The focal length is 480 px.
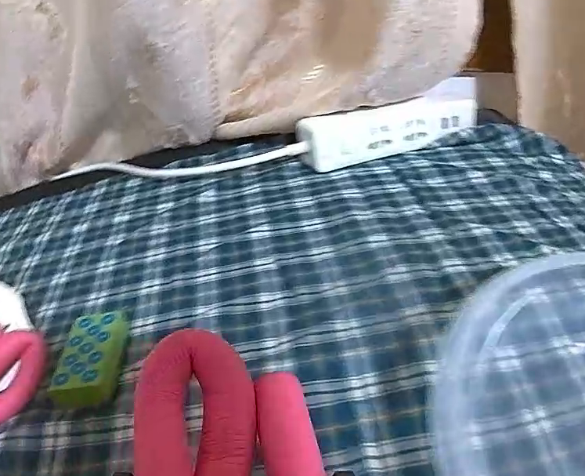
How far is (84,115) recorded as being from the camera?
1.529 feet

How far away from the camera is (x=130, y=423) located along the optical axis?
0.211 metres

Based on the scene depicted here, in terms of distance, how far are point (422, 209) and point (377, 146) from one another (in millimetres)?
108

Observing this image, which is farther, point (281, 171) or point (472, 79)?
point (472, 79)

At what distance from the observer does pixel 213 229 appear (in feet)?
1.206

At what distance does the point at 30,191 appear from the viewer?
1.671 ft

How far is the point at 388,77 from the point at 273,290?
22.5cm

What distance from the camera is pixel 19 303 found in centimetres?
24.5

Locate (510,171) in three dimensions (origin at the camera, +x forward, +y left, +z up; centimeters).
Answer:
(41.7, -20.1, 7.1)

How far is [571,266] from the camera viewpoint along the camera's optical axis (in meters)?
0.236

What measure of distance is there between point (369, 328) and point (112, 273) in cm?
19.0

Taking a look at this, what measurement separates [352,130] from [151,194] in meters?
0.194

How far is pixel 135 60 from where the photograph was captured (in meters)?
0.410

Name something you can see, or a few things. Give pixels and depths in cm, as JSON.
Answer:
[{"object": "cream curtain", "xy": [117, 2], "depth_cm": 36.6}, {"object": "green studded brick", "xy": [90, 359], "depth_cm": 23.3}, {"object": "white power strip", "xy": [391, 132], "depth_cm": 44.6}, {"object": "folded pink foam roller", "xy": [227, 474], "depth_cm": 10.1}]

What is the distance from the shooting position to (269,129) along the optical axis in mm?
478

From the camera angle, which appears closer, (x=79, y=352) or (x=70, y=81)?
(x=79, y=352)

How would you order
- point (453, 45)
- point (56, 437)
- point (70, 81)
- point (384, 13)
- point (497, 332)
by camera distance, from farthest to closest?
point (70, 81)
point (453, 45)
point (384, 13)
point (497, 332)
point (56, 437)

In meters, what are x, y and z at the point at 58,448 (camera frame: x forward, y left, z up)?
(0.200, 0.115, -0.099)
